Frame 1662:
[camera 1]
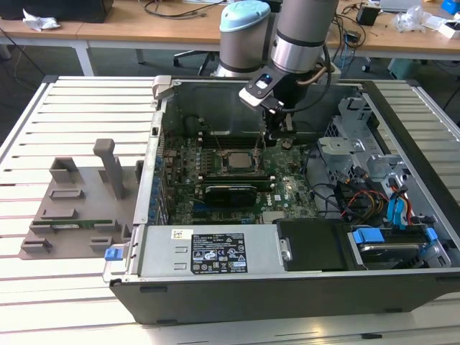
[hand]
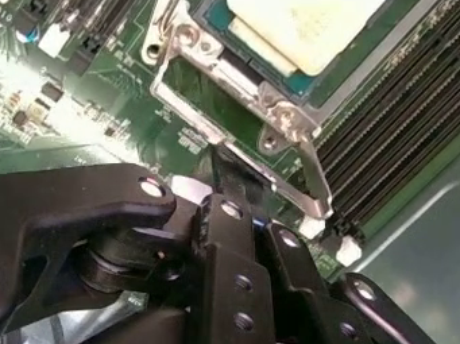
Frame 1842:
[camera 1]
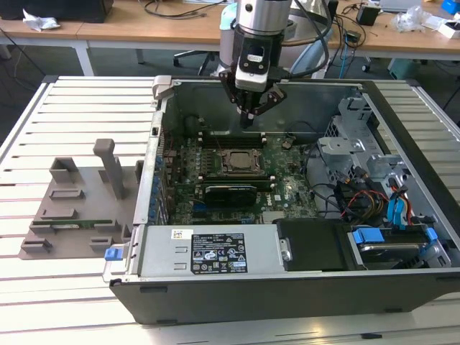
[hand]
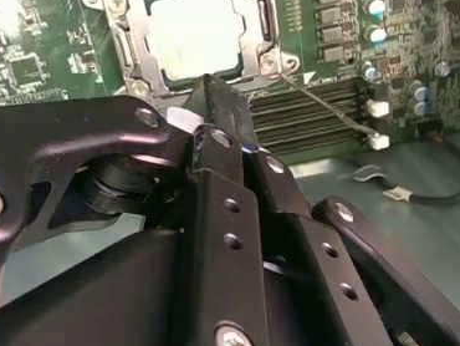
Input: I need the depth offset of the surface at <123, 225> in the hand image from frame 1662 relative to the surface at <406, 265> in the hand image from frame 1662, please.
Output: -10.5 cm
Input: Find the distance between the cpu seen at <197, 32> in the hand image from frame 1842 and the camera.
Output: 24.5 cm
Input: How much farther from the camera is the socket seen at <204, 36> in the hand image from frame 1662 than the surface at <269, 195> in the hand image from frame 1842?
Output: 7.5 cm
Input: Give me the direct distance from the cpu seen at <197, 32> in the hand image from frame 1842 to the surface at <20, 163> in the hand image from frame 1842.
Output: 18.1 cm
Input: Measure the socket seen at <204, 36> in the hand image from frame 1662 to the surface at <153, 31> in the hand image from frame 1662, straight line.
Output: 1.8 cm
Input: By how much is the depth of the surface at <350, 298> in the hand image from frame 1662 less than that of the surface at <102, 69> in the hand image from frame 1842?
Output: 14.0 cm
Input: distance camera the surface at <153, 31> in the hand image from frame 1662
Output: 19.0 cm
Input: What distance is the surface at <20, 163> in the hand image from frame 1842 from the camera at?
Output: 7.9 cm
